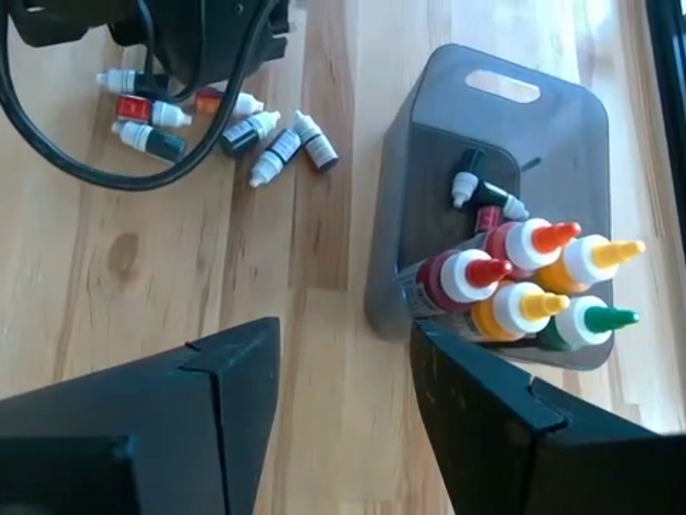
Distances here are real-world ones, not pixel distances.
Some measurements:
The segment joining the point at x=115, y=252 and the point at x=348, y=23 has a length of twenty-six centimetres.
The point at x=72, y=129 appears at a camera distance of twenty-nine centimetres.
Measured from the camera, the point at x=115, y=252 is twenty-nine centimetres away.
Out of the point at x=495, y=188 and the point at x=578, y=255, the one further from the camera is the point at x=495, y=188.
The point at x=337, y=401 sits thirty-one centimetres from the camera.
From the lens, the point at x=348, y=23 is about thirty-nine centimetres away.
From the viewpoint of this photo, the point at x=259, y=186 is thirty-three centimetres away.
